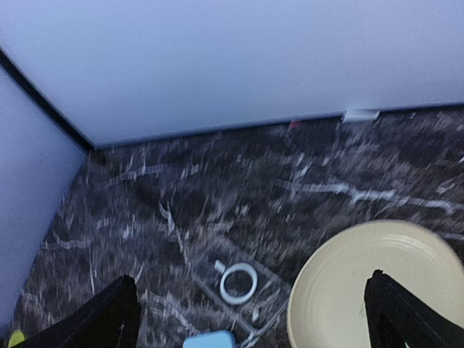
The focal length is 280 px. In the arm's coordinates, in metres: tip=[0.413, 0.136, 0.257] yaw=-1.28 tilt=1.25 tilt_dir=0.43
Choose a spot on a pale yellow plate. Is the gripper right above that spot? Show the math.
Pale yellow plate: at (326, 311)
Spot straight below the gripper: (338, 340)
Gap right in the image ~ -0.011 m
Gap up in the image ~ 0.037 m
Image right, in the arm's axes = (cos(yaw), sin(yaw)) = (cos(-1.28), sin(-1.28)) = (0.287, -0.958)
Image up, in the arm's axes = (-sin(yaw), cos(yaw)) = (0.958, 0.287)
Move = gap right * image right + gap up * image up = -0.011 * (0.287, -0.958) + 0.037 * (0.958, 0.287) = (0.032, 0.021) m
Goal = tip + move = (0.413, 0.136) + (0.032, 0.021) = (0.445, 0.157) m
Distance to move = sqrt(0.032**2 + 0.021**2) = 0.038 m
Lined up (within 0.02 m)? 0.038 >= 0.02, so no
